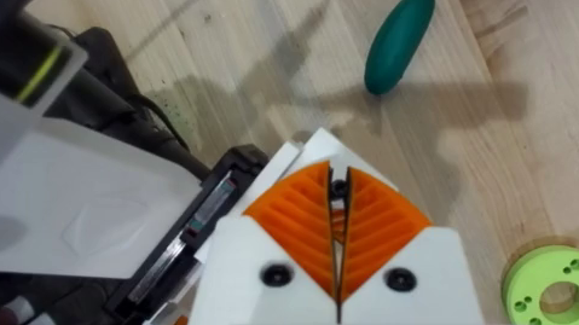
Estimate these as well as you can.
Query: how far away is the spot at (265, 257) from the camera in this shot
Result: ~12.3 centimeters.
Query: For this image, determine the depth of the dark green vegetable seen at (399, 40).
Result: ~32.9 centimeters.
Query: If I'm looking through this camera, how far away is the spot at (98, 94)?
Result: ~23.6 centimeters.
Query: Which object lies further away from the lens, the black-edged white bracket seen at (196, 237) or the spot at (202, 5)?
Result: The spot at (202, 5).
